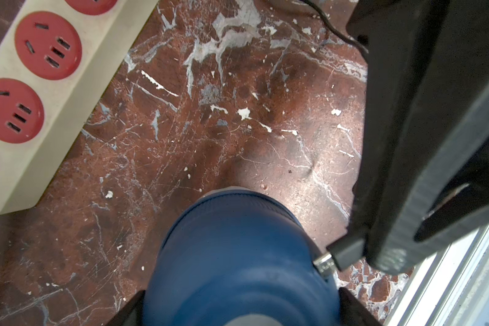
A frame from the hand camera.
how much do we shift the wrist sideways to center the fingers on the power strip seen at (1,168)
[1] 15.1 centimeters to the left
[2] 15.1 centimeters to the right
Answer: 1
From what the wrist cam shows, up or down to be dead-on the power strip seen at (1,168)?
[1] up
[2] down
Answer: 1
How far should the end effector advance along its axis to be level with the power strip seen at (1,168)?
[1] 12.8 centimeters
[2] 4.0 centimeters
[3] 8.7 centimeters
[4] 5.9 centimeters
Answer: 4
